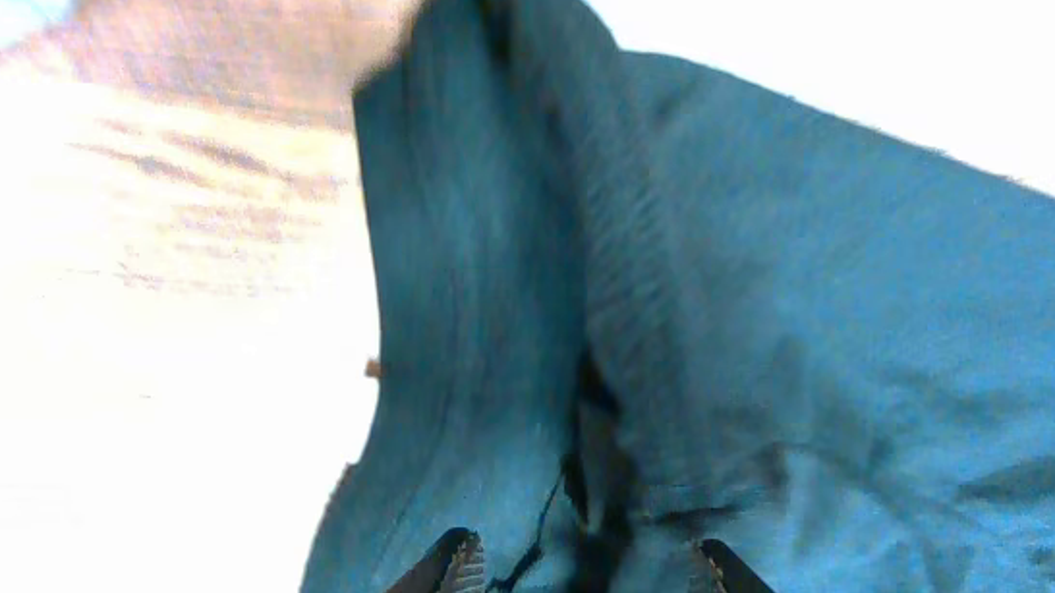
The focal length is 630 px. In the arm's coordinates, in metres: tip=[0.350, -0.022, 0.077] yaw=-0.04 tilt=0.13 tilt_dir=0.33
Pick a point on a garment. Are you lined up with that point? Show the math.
Garment: pixel (920, 335)
Spot straight below the gripper: (549, 337)
Offset right in the image ≈ 0.112 m
Offset up in the image ≈ -0.005 m
Image right, in the arm's axes = (cos(yaw), sin(yaw)) = (cos(-0.04), sin(-0.04)) = (0.999, -0.040)
Image up, in the arm's axes = (-sin(yaw), cos(yaw)) = (0.040, 0.999)
Move = offset right × image right + offset up × image up = 0.112 × (0.999, -0.040) + (-0.005) × (0.040, 0.999) = (0.112, -0.009) m
Goal = tip + move = (0.350, -0.022) + (0.112, -0.009) = (0.462, -0.031) m
Distance to move = √(0.112² + (-0.009)²) = 0.112 m
Lined up (within 0.02 m)? 0.112 ≥ 0.02, so no
